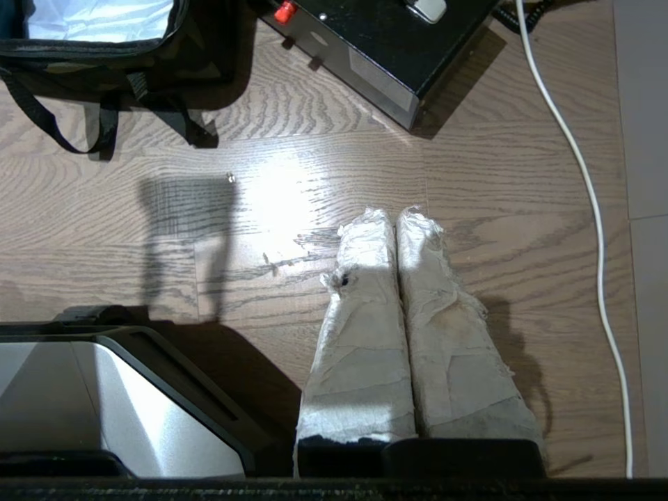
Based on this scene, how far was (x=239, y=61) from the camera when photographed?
0.64 metres

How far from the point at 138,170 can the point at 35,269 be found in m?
0.20

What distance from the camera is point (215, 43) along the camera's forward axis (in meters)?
0.56

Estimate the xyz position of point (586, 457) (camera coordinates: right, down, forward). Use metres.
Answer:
(0.362, 0.297, 0.624)

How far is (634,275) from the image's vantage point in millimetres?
604

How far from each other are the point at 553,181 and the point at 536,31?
0.21 meters

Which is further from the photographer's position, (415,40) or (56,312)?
(56,312)

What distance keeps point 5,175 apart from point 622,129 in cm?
86.5

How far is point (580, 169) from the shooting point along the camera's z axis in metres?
0.60

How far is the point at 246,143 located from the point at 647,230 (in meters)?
0.55

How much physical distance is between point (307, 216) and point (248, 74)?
215 mm

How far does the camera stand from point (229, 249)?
25.15 inches

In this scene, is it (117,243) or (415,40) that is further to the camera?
(117,243)

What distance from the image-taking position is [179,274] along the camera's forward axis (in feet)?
2.11

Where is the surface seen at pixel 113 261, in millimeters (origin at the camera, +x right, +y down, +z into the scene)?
(-310, 16, 650)

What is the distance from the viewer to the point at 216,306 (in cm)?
64.1

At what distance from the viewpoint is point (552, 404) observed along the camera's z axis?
623mm

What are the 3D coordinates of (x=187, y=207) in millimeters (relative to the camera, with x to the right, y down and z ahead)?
(-204, -60, 642)

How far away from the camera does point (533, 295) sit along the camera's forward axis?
0.61 meters

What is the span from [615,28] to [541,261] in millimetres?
334
